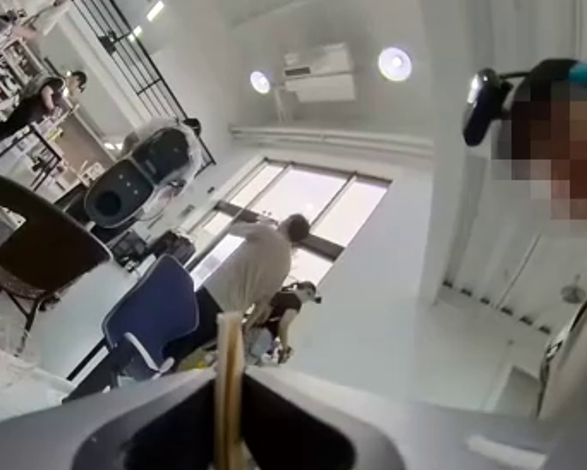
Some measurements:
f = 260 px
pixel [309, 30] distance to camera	4.235 metres
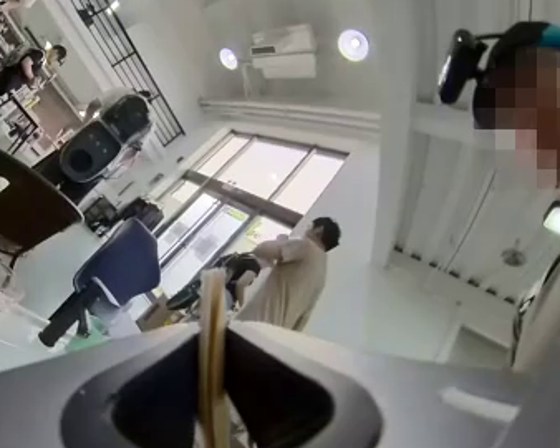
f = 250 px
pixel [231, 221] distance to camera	4.426 metres
